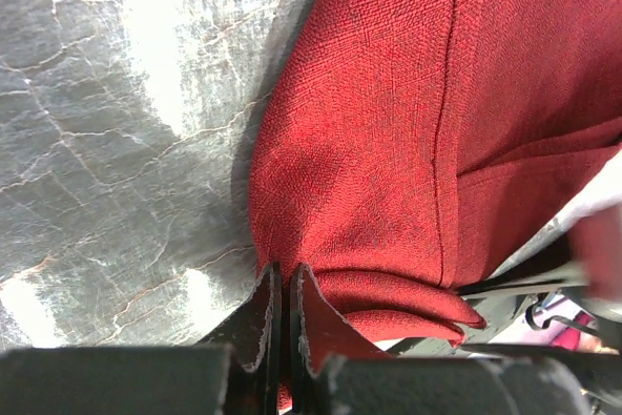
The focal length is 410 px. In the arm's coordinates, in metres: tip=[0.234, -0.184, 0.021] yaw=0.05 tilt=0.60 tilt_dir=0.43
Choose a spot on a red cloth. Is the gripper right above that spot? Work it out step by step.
Red cloth: pixel (446, 107)
Going straight down, the gripper lands at: (262, 243)
Error right in the image ≈ 0.090 m
Error up in the image ≈ 0.036 m
Image right, in the arm's axes = (cos(yaw), sin(yaw)) = (cos(0.05), sin(0.05)) = (0.999, 0.050)
Image up, in the arm's axes = (-sin(yaw), cos(yaw)) = (-0.050, 0.999)
Move = error right · image right + error up · image up = 0.090 · (0.999, 0.050) + 0.036 · (-0.050, 0.999) = (0.088, 0.040) m
Goal = tip + move = (0.234, -0.184) + (0.088, 0.040) = (0.322, -0.144) m
Length of the move = √(0.088² + 0.040²) = 0.097 m
Lined up (within 0.02 m)? 0.097 ≥ 0.02, so no
